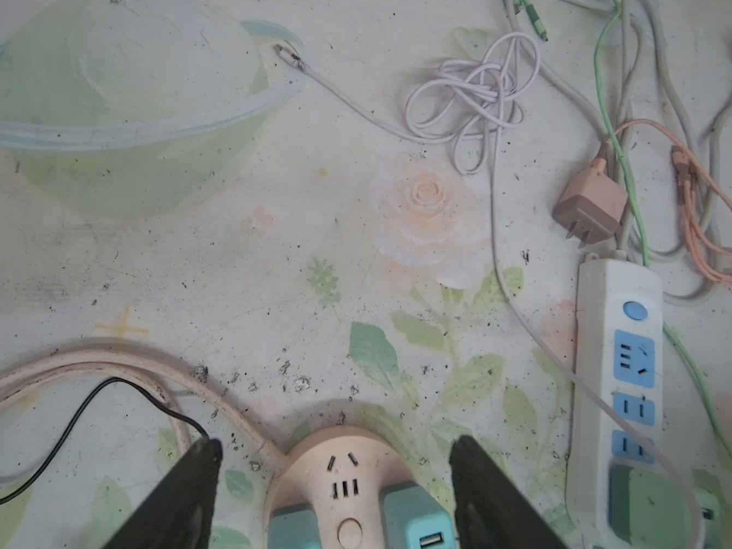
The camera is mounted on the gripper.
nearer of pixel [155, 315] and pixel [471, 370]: pixel [155, 315]
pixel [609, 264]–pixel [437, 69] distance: 20.0 cm
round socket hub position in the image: [336, 475]
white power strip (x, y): [596, 333]
